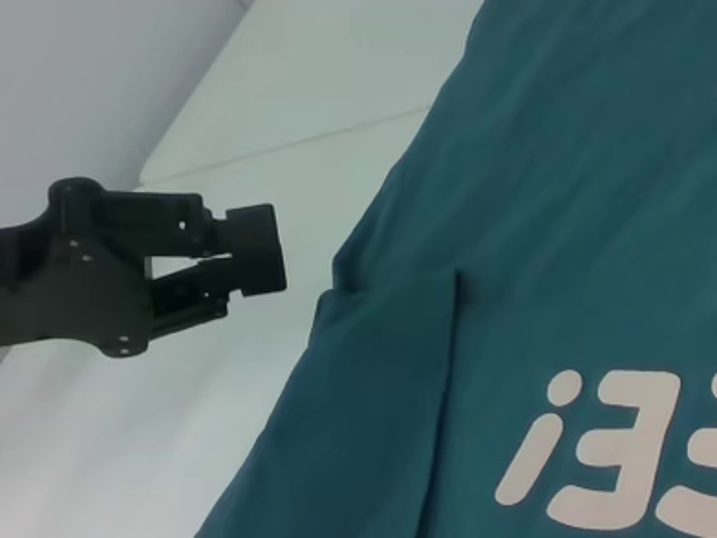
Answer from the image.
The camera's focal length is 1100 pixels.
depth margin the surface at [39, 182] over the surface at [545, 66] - 37.5 cm
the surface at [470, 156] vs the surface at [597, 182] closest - The surface at [597, 182]
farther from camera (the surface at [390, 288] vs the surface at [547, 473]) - The surface at [390, 288]
